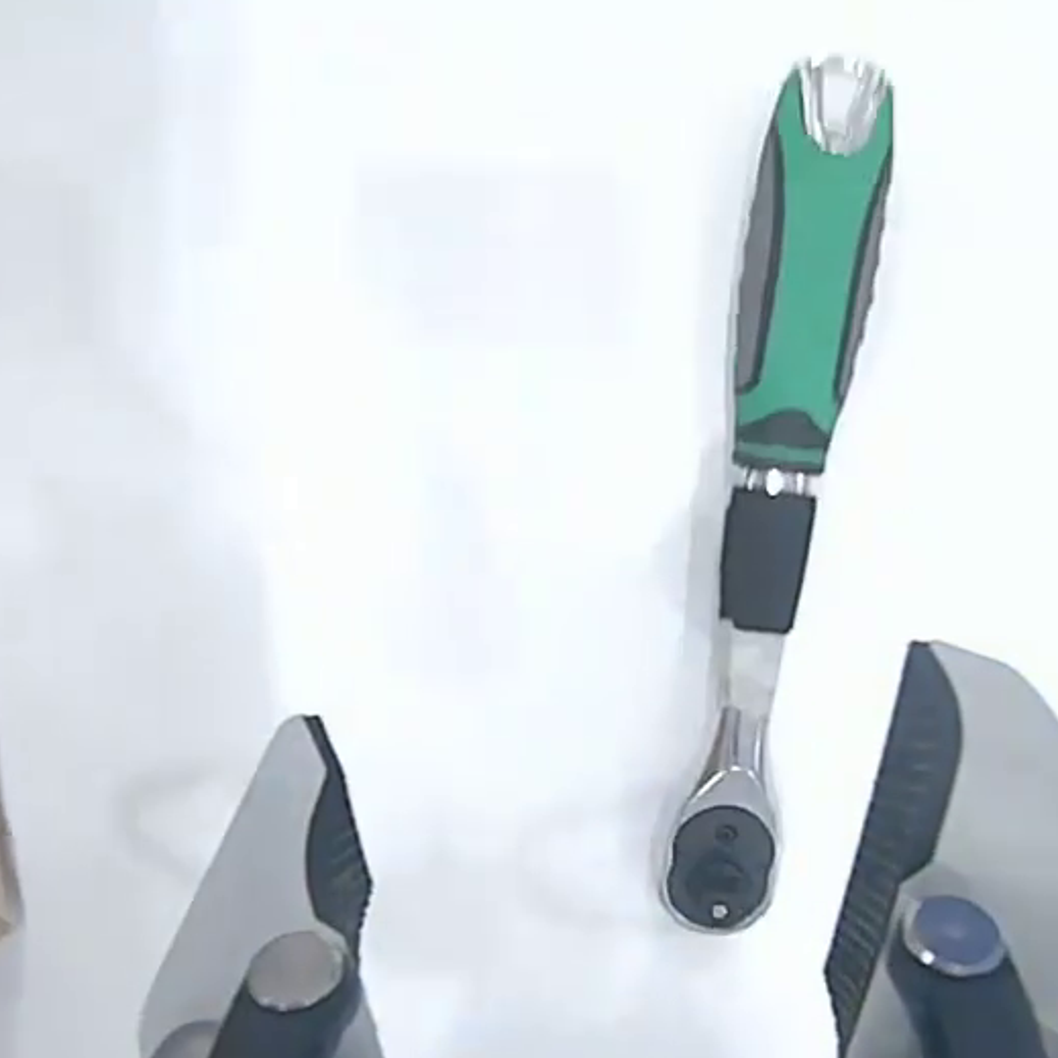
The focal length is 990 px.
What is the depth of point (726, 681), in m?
0.26
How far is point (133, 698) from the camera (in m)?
0.27
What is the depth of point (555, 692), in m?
0.26
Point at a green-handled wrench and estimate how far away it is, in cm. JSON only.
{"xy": [820, 190], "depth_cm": 20.4}
